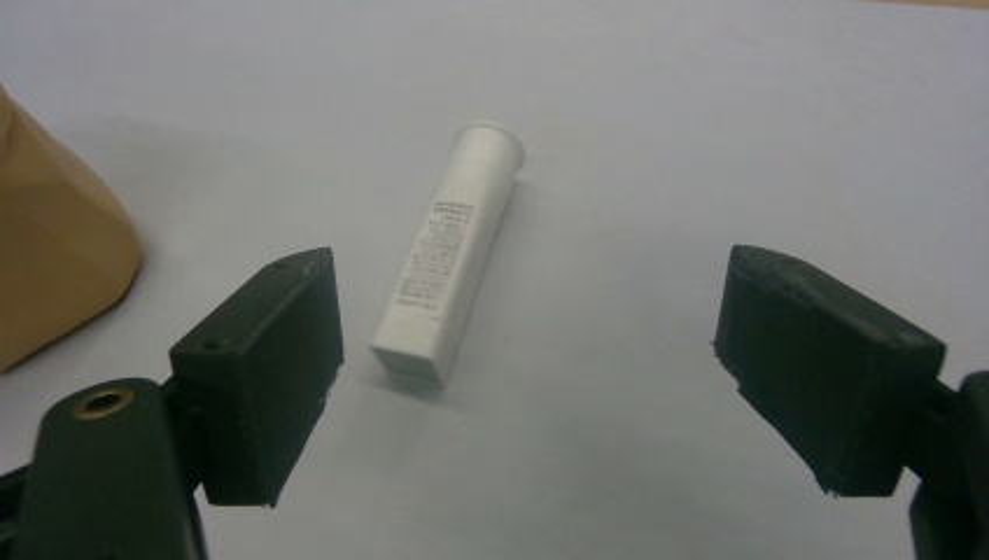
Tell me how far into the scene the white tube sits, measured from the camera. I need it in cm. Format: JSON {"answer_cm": 13.8}
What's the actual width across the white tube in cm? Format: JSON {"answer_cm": 2.1}
